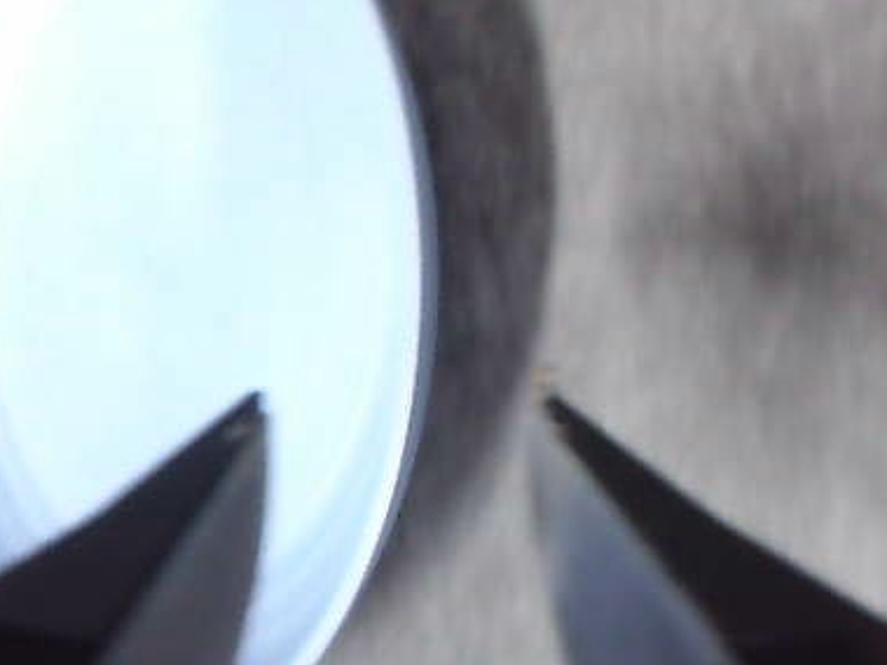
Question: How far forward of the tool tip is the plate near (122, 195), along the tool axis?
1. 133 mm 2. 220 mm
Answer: 1. 133 mm

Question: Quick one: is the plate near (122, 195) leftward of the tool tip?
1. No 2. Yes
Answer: 2. Yes

